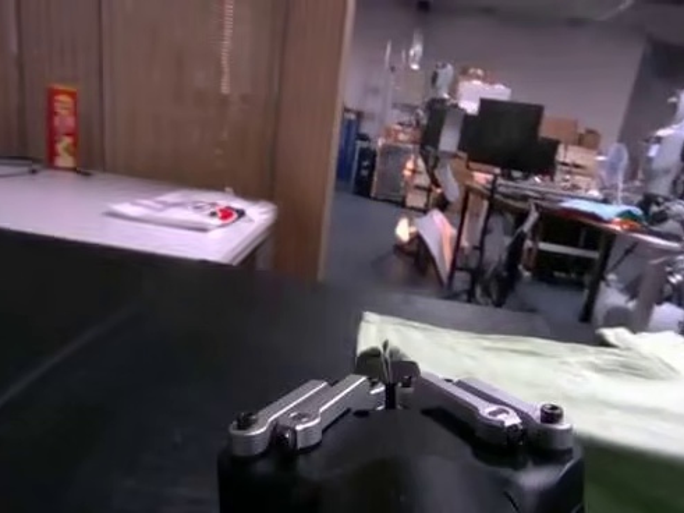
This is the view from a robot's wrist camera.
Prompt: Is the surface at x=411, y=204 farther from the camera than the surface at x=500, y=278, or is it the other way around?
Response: The surface at x=411, y=204 is the more distant one.

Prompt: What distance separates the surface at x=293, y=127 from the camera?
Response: It's roughly 4.3 ft from the lens.

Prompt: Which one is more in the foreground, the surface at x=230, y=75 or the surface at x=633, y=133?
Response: That would be the surface at x=230, y=75.

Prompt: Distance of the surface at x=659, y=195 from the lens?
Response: Approximately 8.4 ft.

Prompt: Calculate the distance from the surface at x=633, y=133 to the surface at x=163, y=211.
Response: It comes to 23.9 ft.

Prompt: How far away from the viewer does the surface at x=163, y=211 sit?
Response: Close to 2.9 ft.

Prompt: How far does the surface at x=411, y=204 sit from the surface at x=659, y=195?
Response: Just about 12.1 ft.

